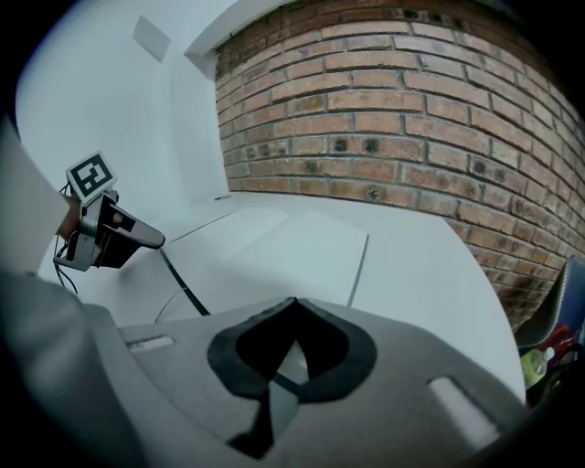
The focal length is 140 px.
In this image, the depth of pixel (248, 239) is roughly 22.7 centimetres.
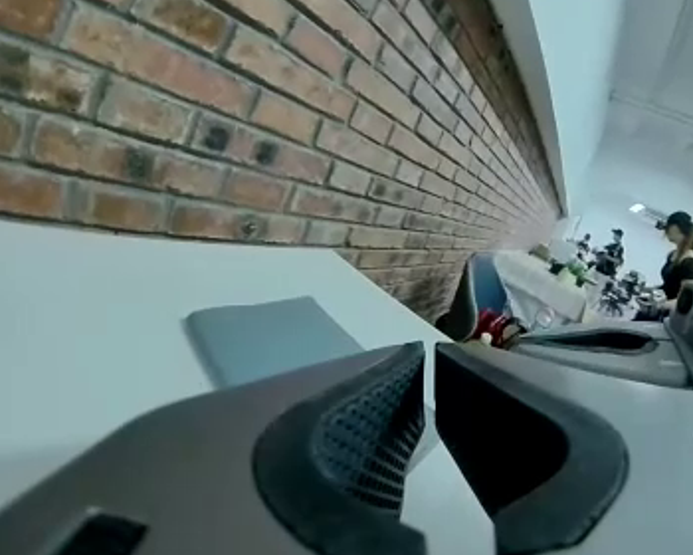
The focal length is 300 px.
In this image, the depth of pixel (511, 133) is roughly 100.7 centimetres.
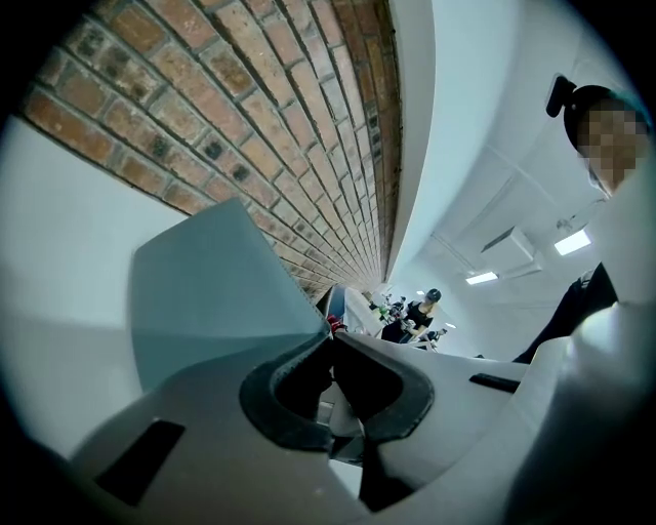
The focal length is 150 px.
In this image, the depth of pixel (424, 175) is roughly 59.1 centimetres.
